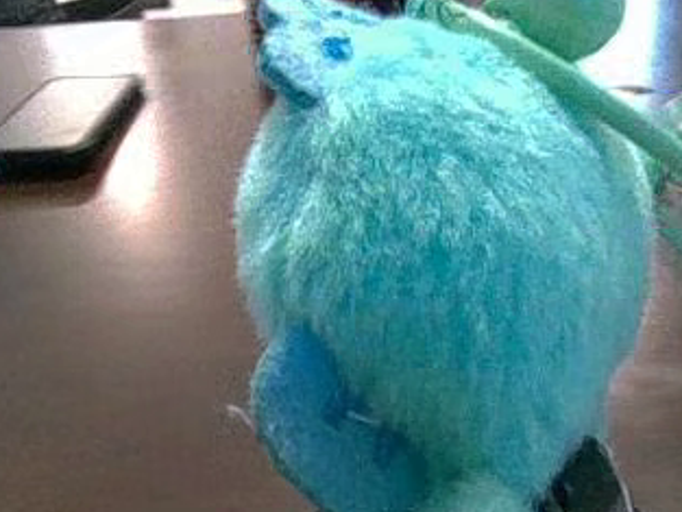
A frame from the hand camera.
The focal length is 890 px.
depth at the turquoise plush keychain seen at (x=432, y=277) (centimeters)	7.4
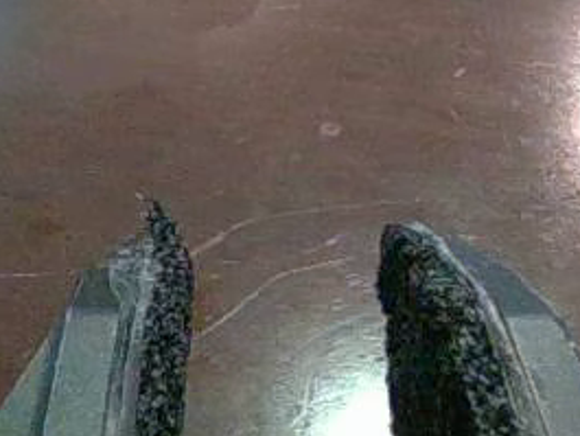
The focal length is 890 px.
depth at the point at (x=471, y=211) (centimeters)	22.2
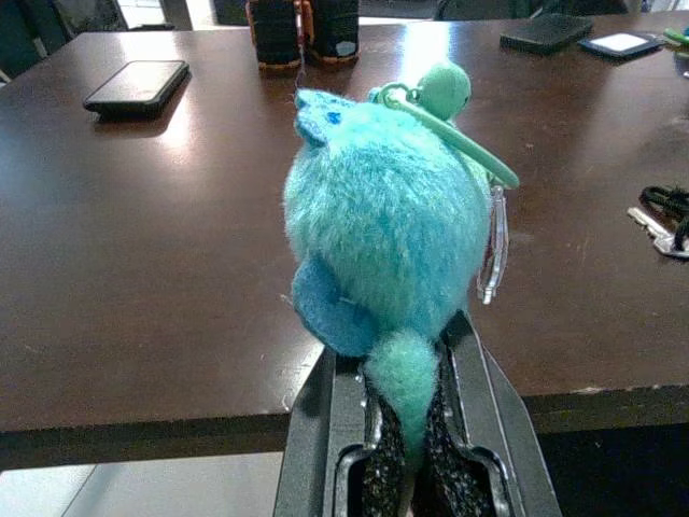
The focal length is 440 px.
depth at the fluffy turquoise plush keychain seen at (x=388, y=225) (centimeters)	7.2
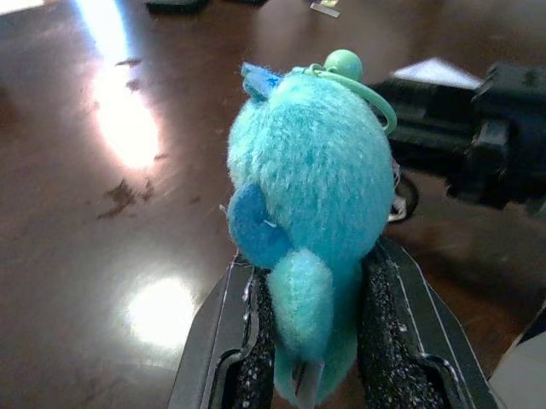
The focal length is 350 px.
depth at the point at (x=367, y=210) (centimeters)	8.1
